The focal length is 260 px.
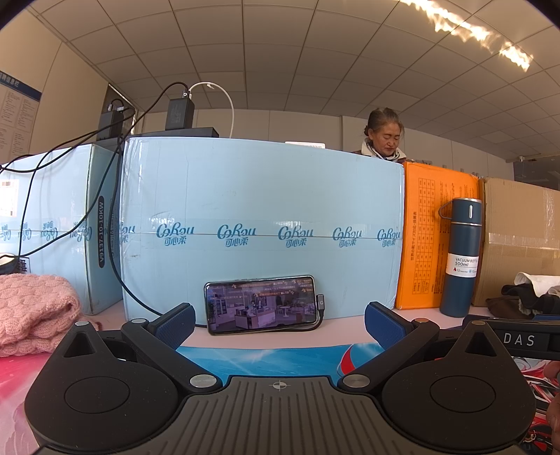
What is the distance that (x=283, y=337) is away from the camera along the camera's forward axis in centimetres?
35.0

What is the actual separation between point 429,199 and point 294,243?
0.287 meters

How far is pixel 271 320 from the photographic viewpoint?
0.363 m

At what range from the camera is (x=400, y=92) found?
2.786 meters

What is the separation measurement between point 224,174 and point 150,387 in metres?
0.328

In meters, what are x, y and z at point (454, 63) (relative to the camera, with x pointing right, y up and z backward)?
(1.814, 1.870, -1.788)

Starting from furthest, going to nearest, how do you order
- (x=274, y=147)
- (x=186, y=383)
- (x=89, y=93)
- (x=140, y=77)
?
(x=140, y=77) > (x=89, y=93) > (x=274, y=147) > (x=186, y=383)

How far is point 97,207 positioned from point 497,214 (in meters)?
0.750

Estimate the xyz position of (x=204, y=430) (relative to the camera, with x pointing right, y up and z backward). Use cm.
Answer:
(-1.7, -4.1, -4.4)

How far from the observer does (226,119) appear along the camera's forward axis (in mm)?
3823

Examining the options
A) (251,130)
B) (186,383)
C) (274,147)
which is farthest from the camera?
(251,130)

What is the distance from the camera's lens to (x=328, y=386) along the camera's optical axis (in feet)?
0.197

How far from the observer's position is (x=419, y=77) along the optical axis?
2292mm

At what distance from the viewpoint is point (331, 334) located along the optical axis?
36.3 cm

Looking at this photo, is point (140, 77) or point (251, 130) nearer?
point (140, 77)

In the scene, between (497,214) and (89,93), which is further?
(89,93)

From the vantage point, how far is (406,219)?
445mm

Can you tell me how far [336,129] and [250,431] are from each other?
440.6cm

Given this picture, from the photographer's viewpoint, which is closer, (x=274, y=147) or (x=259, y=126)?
(x=274, y=147)

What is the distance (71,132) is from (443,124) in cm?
528.6

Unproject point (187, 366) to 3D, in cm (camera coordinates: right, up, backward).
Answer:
(-2.8, -3.7, -6.9)

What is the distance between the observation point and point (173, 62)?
228.8cm

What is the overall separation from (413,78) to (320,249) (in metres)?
3.158
